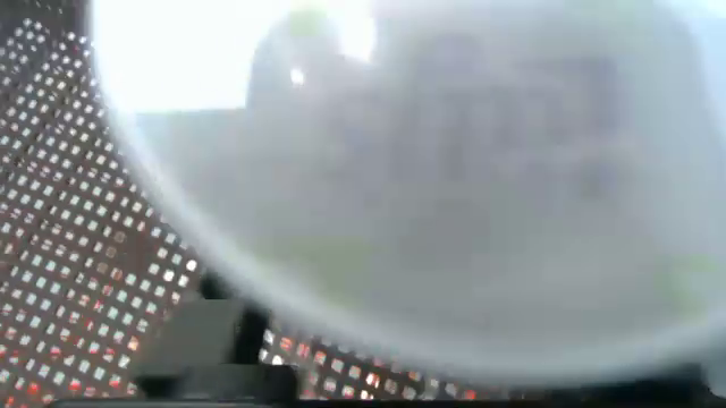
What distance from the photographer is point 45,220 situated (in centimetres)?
27.2
